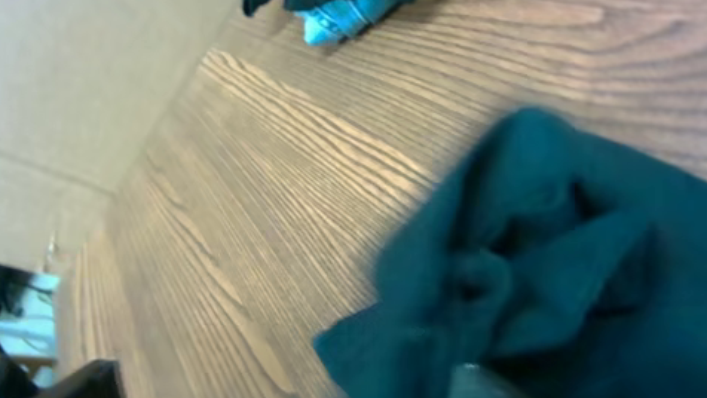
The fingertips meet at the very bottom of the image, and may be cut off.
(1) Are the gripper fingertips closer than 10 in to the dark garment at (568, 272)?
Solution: yes
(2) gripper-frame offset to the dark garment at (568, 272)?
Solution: right 4.5 in / down 1.3 in / forward 3.8 in
